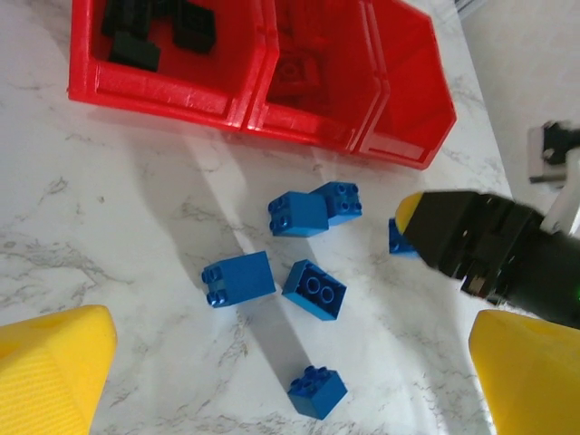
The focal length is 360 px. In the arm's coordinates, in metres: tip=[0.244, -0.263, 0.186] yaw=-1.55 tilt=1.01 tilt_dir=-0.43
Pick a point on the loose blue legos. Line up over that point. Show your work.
Loose blue legos: at (314, 288)
Going straight down, the gripper lands at: (141, 335)
Gap right in the image ~ 0.128 m
Gap up in the image ~ 0.040 m
Image right, in the arm's axes = (cos(yaw), sin(yaw)) = (cos(-1.55), sin(-1.55)) = (0.021, -1.000)
Image up, in the arm's axes = (-sin(yaw), cos(yaw)) = (1.000, 0.021)
Move = gap right * image right + gap up * image up = 0.128 * (0.021, -1.000) + 0.040 * (1.000, 0.021) = (0.043, -0.127) m
Goal = tip + move = (0.244, -0.263) + (0.043, -0.127) = (0.287, -0.390) m
Length of the move = sqrt(0.043**2 + (-0.127)**2) = 0.134 m
Lined up before moving (within 0.02 m)? 0.134 >= 0.02, so no
